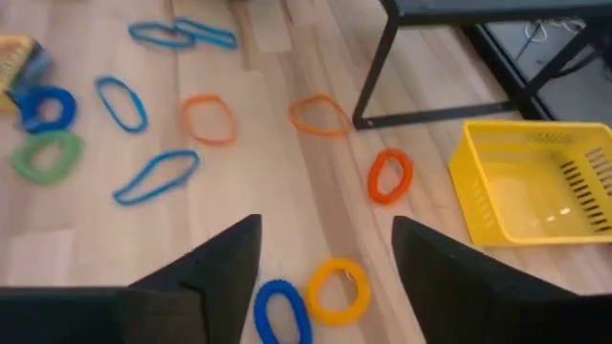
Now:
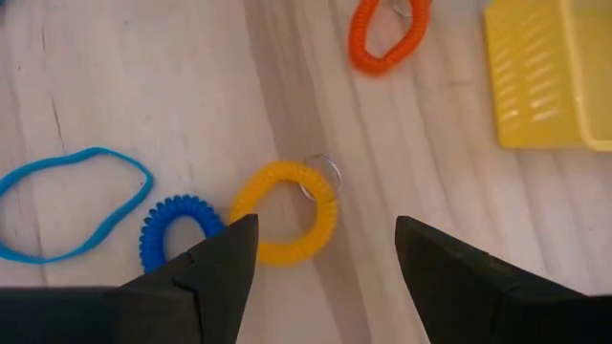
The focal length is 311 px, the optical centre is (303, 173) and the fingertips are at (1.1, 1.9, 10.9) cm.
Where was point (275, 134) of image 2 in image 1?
[327, 240]
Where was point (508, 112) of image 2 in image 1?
[472, 223]
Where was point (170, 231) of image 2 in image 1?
[270, 302]
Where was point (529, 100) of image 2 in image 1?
[480, 215]
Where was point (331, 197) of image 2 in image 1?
[365, 279]
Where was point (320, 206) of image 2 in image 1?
[360, 285]
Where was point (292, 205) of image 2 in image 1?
[341, 285]
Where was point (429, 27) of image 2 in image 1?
[414, 176]
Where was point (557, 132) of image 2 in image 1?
[495, 234]
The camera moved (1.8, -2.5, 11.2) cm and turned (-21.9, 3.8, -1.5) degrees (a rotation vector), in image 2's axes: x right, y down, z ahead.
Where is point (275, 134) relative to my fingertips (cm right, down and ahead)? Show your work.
Same point in image 1: (327, 240)
Lens distortion: small
Without the rotation = (327, 240) rotated by (21.9, -3.8, 1.5) degrees = (306, 120)
Disparity in x = 306 - 275 = 31 px
Pixels from centre = 306 - 303 = 3 px
Depth = (focal length * move right - pixels from centre * move ahead) / disparity = (311 * 1.8 - 3 * 11.2) / 31 = (559.8 - 33.6) / 31 = 526.2 / 31 = 17.0 cm
Right of the camera = (x - centre x) * depth / focal length = (275 - 303) * 17.0 / 311 = -1.5 cm
Down from the camera = (y - centre y) * depth / focal length = (134 - 173) * 17.0 / 311 = -2.1 cm
From the fingertips = (right, down, depth) - fingertips = (-1.5, -2.1, 17.0) - (1.1, 1.9, 10.9) = (-2.6, -4.0, 6.1) cm
Is that point where the fingertips would close? no
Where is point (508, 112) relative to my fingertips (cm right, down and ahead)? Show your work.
Same point in image 1: (472, 223)
Lens distortion: small
Without the rotation = (472, 223) rotated by (21.9, -3.8, 1.5) degrees = (448, 107)
Disparity in x = 448 - 508 = -60 px
Pixels from centre = 448 - 303 = 145 px
Depth = (focal length * move right - pixels from centre * move ahead) / disparity = (311 * 1.8 - 145 * 11.2) / (-60) = (559.8 - 1624) / (-60) = -1064.2 / (-60) = 17.7 cm
Right of the camera = (x - centre x) * depth / focal length = (508 - 303) * 17.7 / 311 = 11.7 cm
Down from the camera = (y - centre y) * depth / focal length = (112 - 173) * 17.7 / 311 = -3.5 cm
From the fingertips = (right, down, depth) - fingertips = (11.7, -3.5, 17.7) - (1.1, 1.9, 10.9) = (10.6, -5.4, 6.8) cm
Is that point where the fingertips would close? no
